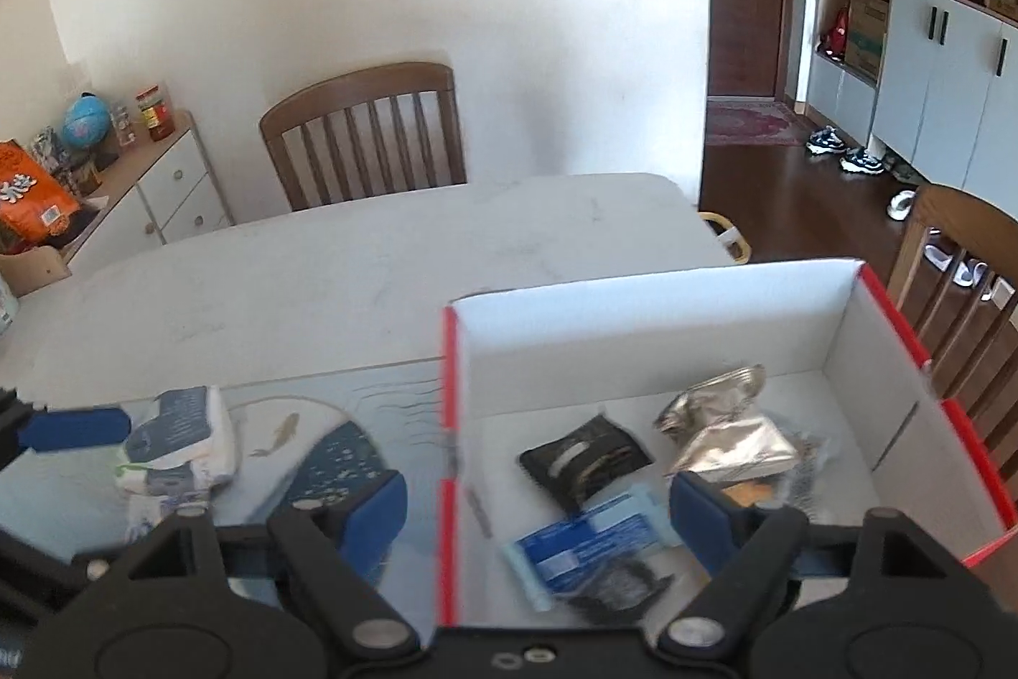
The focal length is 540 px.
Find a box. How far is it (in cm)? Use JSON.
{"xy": [685, 343], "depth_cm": 35.4}
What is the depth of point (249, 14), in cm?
90.0
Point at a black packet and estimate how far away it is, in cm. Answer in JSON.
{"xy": [586, 463], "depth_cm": 31.8}
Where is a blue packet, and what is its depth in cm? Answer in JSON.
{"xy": [589, 545], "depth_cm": 29.7}
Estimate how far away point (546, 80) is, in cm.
113.8
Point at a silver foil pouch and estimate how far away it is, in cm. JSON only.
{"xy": [725, 430], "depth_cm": 30.9}
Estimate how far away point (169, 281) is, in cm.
57.0
